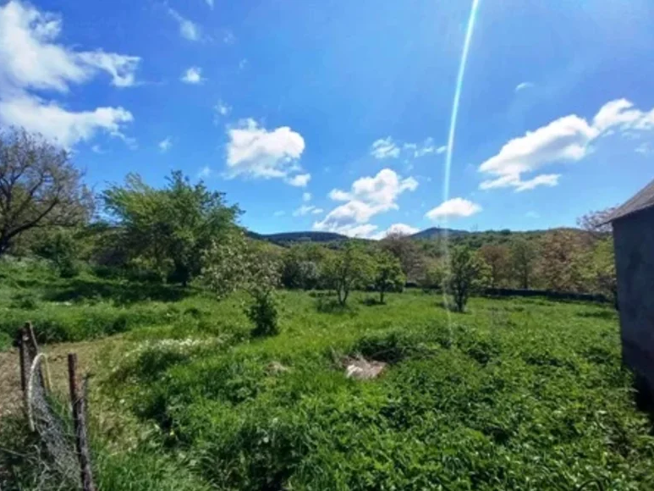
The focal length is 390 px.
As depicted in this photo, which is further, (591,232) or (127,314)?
(591,232)

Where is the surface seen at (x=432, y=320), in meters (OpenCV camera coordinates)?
(3.09, 2.19, 11.33)

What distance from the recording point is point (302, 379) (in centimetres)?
606

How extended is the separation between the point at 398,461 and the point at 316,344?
14.0ft

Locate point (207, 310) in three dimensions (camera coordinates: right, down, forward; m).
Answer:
(-4.22, 2.30, 13.72)

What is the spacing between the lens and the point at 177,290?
60.1 ft

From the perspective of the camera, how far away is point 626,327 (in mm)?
7349

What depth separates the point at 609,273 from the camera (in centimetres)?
2217

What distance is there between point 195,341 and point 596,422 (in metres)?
7.60

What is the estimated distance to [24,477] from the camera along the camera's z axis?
3.20 meters

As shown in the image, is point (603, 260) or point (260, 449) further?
point (603, 260)

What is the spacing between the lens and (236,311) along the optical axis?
13.3 metres

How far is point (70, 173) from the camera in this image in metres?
22.3

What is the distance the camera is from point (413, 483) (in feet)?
11.6

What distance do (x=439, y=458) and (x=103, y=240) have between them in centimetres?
2224

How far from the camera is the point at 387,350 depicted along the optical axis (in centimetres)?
801

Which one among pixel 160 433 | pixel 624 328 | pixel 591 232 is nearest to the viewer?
pixel 160 433

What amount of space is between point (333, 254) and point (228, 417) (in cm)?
1814

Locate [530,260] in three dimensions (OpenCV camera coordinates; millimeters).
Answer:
(18111, 1331, 34419)

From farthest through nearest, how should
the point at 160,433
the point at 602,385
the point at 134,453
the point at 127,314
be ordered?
the point at 127,314
the point at 602,385
the point at 160,433
the point at 134,453

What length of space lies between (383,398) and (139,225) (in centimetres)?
1810

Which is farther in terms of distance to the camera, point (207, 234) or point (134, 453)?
point (207, 234)

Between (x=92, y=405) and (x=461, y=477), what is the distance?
5.38 m
